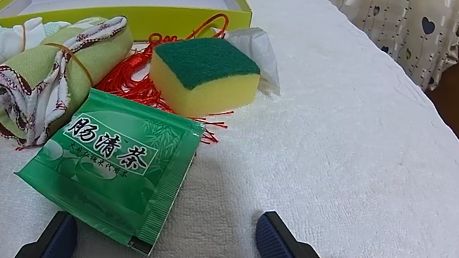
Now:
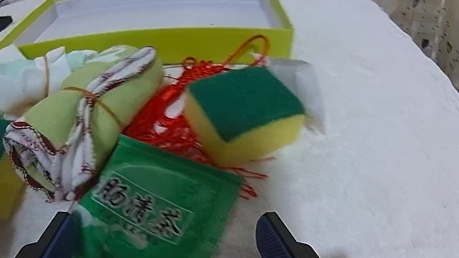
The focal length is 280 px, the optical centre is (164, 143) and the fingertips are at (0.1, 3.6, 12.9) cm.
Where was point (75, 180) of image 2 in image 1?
[49, 117]
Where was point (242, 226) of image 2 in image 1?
[205, 167]
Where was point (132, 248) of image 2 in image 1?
[100, 178]
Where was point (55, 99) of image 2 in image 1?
[34, 51]
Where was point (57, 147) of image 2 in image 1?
[35, 85]
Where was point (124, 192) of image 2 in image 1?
[94, 131]
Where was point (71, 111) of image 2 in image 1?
[49, 60]
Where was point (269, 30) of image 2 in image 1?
[230, 11]
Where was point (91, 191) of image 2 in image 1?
[63, 128]
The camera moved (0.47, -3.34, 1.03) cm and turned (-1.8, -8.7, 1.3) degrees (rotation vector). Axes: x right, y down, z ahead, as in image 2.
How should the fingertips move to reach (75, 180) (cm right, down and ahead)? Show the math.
Match in image 1: (49, 117)
Lens distortion: small
Without the rotation = (49, 117) rotated by (1.8, 8.7, -1.3) degrees = (95, 112)
Disparity in y = 112 − 180 = -68 px
Pixels from centre = 112 − 143 = -31 px
Depth = (focal length × move down − pixels from centre × move ahead) ÷ disparity = (280 × (-3.34) − (-31) × 1.03) ÷ (-68) = (-935.2 − (-31.93)) ÷ (-68) = -903.27 ÷ (-68) = 13.3 cm
Right of the camera ≈ -4.4 cm
Down from the camera ≈ 1.8 cm
Offset = (right, down, depth) − fingertips = (-4.4, 1.8, 13.3) − (0.1, 3.6, 12.9) = (-4.5, -1.8, 0.4) cm
If I closed now, would that point be between the fingertips? maybe
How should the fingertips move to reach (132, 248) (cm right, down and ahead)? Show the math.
Match in image 1: (100, 178)
Lens distortion: small
Without the rotation = (100, 178) rotated by (1.8, 8.7, -1.3) degrees = (144, 169)
Disparity in y = 169 − 248 = -79 px
Pixels from centre = 169 − 143 = 26 px
Depth = (focal length × move down − pixels from centre × move ahead) ÷ disparity = (280 × (-3.34) − 26 × 1.03) ÷ (-79) = (-935.2 − 26.78) ÷ (-79) = -961.98 ÷ (-79) = 12.2 cm
Right of the camera ≈ -1.5 cm
Down from the camera ≈ 4.9 cm
Offset = (right, down, depth) − fingertips = (-1.5, 4.9, 12.2) − (0.1, 3.6, 12.9) = (-1.6, 1.3, -0.7) cm
If I closed now, would that point be between the fingertips? maybe
